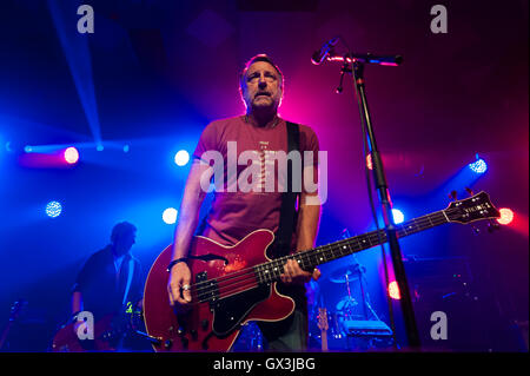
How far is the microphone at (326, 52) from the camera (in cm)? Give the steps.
Edge pixels: (312, 62), (339, 38)
Physical span parallel to the image plane ≈ 29.9 cm
Apparent span = √((339 − 312)² + (62 − 38)²) = 36 px
Focal length ≈ 290 px
Depth = focal length × physical span ÷ apparent span = 290 × 29.9 ÷ 36 = 240.9 cm
